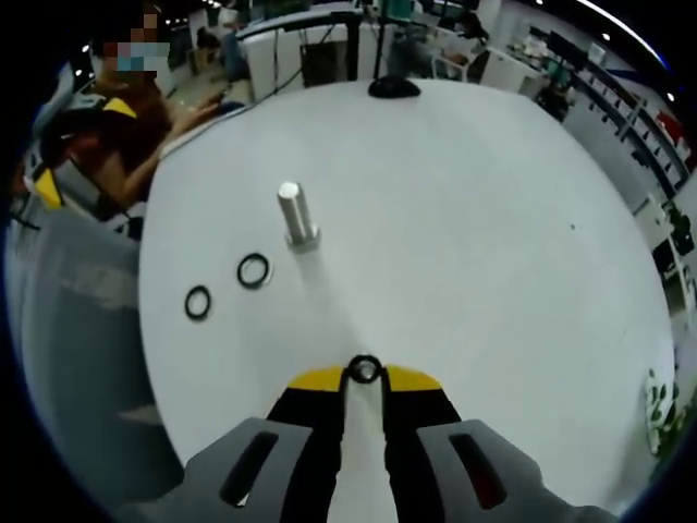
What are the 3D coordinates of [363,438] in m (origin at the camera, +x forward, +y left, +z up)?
(0.142, -0.005, -0.132)

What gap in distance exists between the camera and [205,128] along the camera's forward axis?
313mm

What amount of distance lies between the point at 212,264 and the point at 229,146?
20.6cm

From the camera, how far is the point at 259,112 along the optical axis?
0.325 m

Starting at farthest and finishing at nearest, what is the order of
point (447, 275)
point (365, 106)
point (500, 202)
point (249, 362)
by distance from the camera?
1. point (365, 106)
2. point (500, 202)
3. point (447, 275)
4. point (249, 362)

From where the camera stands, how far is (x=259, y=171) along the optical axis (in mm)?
254

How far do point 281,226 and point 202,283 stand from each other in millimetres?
100

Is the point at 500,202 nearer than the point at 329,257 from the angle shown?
No

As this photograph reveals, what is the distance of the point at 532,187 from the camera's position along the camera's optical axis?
27.0 centimetres

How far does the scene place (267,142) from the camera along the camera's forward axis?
281 millimetres

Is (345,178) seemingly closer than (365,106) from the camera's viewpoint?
Yes

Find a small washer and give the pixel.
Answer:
(365, 357)

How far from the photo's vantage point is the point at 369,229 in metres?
0.220

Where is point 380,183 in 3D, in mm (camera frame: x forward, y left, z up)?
(247, -27, 93)

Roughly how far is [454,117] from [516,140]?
0.474 feet

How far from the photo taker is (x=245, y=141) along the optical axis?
286mm

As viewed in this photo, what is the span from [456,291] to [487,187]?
0.162 m

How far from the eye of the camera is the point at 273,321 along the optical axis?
17.9 cm
